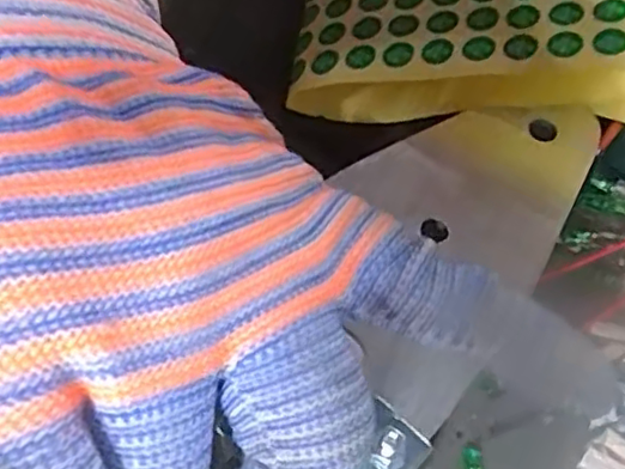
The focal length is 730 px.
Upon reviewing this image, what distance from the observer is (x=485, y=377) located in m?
0.194

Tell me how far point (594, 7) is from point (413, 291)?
12.4 cm

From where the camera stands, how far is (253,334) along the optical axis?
115mm

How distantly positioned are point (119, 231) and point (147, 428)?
2.9 centimetres

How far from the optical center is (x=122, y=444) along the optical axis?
0.105 metres

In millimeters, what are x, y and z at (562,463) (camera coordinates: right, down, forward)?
(66, 60, 188)

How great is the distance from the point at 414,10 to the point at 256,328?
0.481 feet

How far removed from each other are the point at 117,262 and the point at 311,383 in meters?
0.036

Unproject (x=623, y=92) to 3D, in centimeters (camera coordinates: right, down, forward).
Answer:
(9.0, -4.1, 20.6)

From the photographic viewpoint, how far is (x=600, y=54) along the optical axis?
197 millimetres

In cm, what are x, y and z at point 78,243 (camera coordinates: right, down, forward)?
(-3.1, 0.1, 9.9)

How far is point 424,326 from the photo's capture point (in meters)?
0.132

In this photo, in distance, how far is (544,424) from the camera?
0.635ft

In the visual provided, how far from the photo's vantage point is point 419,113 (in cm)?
22.7

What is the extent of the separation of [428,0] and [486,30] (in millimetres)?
26

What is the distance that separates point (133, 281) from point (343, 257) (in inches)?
1.57

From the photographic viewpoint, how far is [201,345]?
111mm

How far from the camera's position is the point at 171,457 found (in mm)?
109
